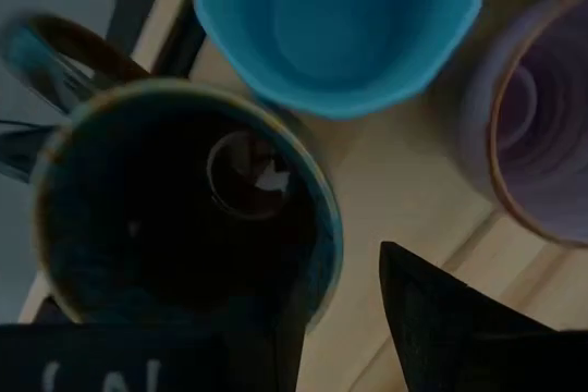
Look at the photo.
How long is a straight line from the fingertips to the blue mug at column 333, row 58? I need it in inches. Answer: 5.1in
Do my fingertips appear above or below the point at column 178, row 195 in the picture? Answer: below
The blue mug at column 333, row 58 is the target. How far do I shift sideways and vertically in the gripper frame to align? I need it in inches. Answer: 0.1in to the left and 2.5in up
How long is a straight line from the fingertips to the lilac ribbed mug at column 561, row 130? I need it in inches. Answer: 5.5in
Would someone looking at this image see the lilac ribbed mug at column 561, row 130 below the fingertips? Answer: no
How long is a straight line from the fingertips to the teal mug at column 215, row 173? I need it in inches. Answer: 4.9in
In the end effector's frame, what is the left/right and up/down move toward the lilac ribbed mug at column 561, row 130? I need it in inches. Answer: 4.4in to the right and 1.1in up
